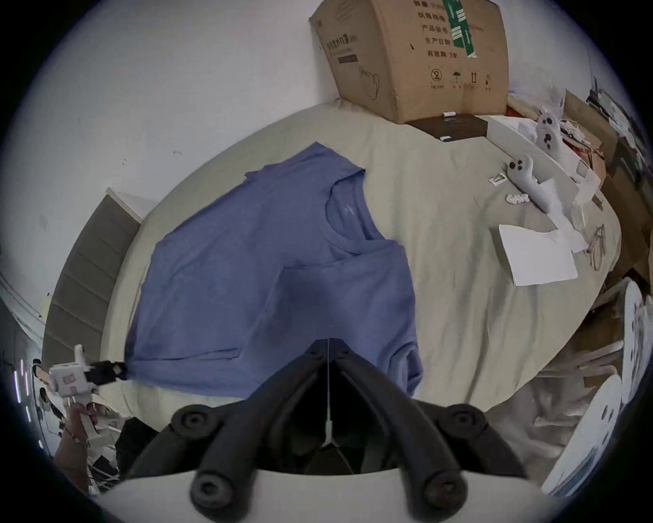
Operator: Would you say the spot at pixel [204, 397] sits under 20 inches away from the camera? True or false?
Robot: True
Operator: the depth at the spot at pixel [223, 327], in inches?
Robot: About 9.9 inches
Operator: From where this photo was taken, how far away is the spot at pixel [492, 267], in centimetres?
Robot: About 18.1 centimetres
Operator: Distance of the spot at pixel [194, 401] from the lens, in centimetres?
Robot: About 20.0 centimetres
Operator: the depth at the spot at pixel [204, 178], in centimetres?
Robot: About 66.9 centimetres
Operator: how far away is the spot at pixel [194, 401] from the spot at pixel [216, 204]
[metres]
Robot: About 0.456 metres
